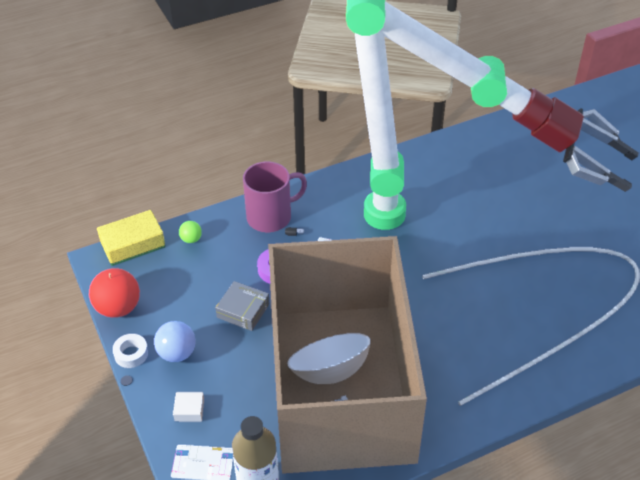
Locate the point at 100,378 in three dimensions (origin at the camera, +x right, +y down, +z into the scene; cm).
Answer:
(-56.1, 35.4, 238.8)

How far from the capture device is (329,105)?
313.1 centimetres

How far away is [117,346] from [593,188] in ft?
3.029

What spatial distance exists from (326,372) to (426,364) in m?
0.193

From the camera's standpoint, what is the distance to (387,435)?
1.311m

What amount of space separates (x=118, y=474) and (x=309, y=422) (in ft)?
3.554

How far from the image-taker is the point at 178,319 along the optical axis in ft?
5.123

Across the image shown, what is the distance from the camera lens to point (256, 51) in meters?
3.342

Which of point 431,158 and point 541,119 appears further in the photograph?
point 431,158

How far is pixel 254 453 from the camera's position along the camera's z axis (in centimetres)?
125.0

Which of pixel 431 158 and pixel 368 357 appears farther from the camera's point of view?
pixel 431 158

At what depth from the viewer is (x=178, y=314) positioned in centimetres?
156.9

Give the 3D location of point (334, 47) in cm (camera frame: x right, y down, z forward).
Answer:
(4.0, -53.1, 257.7)

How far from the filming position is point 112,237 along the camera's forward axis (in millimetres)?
1637

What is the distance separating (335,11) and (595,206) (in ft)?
4.016

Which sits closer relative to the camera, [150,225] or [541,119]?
[541,119]

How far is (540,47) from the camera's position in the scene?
3.345 meters
